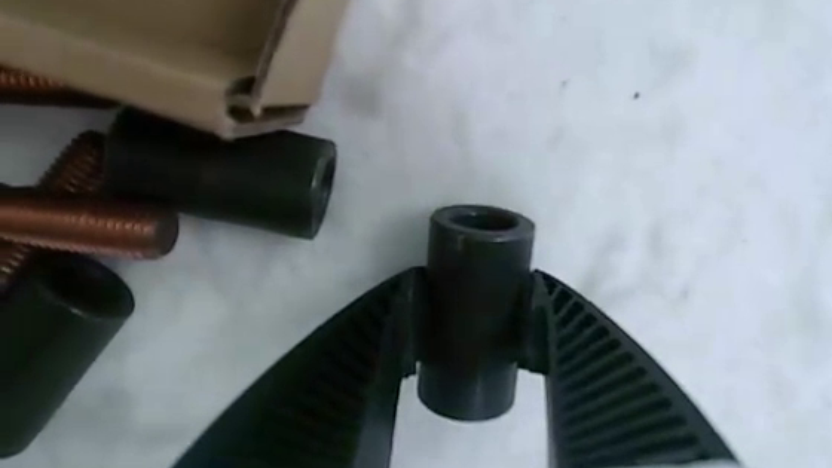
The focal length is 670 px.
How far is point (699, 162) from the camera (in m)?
0.130
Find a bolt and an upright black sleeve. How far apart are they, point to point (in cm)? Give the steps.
Bolt: at (89, 222), depth ≈ 10.7 cm
Upright black sleeve: at (479, 256), depth ≈ 11.1 cm
Gap in the image plane ≈ 6.2 cm
Depth gap = 11.1 − 10.7 = 0.4 cm
Distance = √(gap in the image plane² + depth gap²) = √(6.2² + 0.4²) = 6.2 cm
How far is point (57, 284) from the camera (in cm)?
11.5
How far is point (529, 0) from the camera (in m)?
0.124
